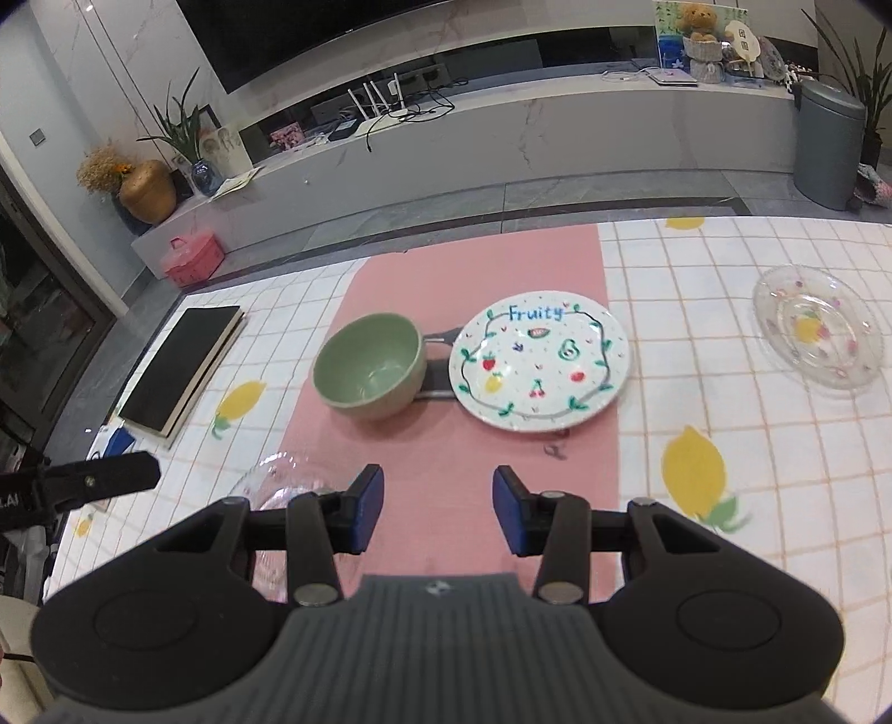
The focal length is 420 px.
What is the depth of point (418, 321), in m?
0.41
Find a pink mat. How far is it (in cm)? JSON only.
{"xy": [479, 267], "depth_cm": 43.8}
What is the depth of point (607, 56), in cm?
108.6
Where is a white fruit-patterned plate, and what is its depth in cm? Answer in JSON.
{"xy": [540, 361], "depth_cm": 32.7}
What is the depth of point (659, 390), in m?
0.28
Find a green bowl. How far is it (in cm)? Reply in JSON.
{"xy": [369, 372], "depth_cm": 36.7}
